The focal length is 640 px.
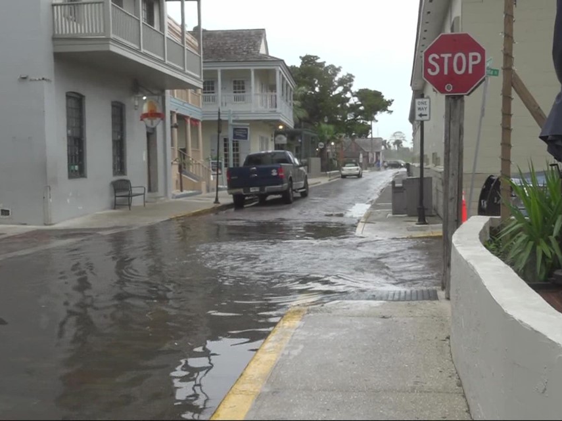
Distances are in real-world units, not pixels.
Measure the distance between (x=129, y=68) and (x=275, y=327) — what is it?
1409 centimetres

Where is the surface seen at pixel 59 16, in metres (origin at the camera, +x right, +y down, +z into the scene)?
(-5.27, -4.61, 15.36)

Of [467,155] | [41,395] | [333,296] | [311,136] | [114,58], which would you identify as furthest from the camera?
[311,136]

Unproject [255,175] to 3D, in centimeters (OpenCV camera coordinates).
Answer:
(-83, -115, 2095)

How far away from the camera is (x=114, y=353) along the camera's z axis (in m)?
5.27

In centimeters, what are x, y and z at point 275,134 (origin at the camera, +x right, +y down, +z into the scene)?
(-41, -521, 4438)

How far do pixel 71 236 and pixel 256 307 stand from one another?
759 centimetres

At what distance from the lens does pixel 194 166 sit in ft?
95.8

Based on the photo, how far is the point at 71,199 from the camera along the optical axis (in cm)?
1620

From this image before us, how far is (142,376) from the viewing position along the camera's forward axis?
475 centimetres

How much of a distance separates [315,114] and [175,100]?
3906cm

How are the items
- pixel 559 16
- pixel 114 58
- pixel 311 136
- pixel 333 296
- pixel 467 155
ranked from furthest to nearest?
1. pixel 311 136
2. pixel 114 58
3. pixel 467 155
4. pixel 333 296
5. pixel 559 16

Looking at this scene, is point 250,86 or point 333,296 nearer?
point 333,296

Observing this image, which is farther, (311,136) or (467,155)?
(311,136)

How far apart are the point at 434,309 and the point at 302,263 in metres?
3.57

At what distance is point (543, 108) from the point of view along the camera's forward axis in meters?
13.1

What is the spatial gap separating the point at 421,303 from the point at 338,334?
1451 millimetres

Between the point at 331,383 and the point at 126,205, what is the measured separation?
15833 millimetres

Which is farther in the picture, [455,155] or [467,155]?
[467,155]

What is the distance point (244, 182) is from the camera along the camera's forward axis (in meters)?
21.0

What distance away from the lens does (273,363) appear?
15.9 ft

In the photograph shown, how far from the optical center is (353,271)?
351 inches

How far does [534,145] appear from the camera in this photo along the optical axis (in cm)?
1298
